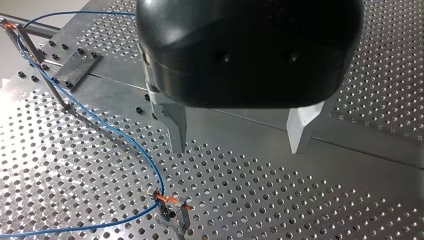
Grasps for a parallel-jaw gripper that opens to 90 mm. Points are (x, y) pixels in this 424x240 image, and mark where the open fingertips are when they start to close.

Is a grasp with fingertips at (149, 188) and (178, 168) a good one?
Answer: No

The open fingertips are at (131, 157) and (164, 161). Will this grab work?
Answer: Yes

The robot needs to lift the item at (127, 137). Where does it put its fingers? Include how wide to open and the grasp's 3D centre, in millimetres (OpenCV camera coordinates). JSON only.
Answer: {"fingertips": [[132, 155], [146, 144]], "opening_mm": 27, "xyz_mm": [-114, 35, 462]}

